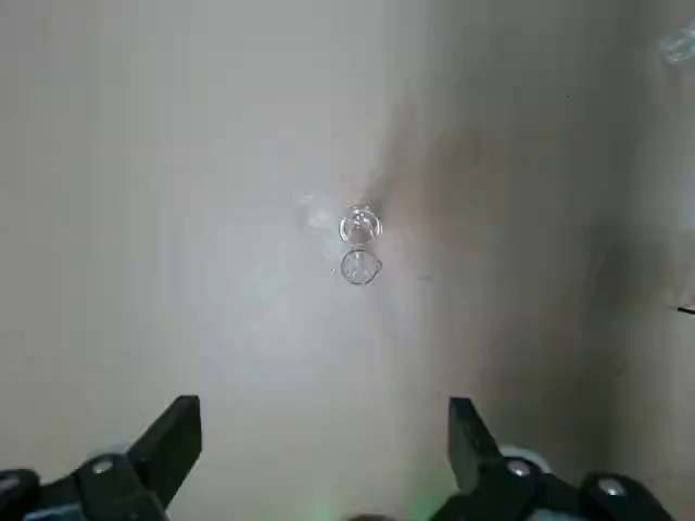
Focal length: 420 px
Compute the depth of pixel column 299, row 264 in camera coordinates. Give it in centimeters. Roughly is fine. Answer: 59
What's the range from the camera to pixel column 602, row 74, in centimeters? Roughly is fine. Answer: 53
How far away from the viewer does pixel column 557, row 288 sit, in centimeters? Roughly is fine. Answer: 59
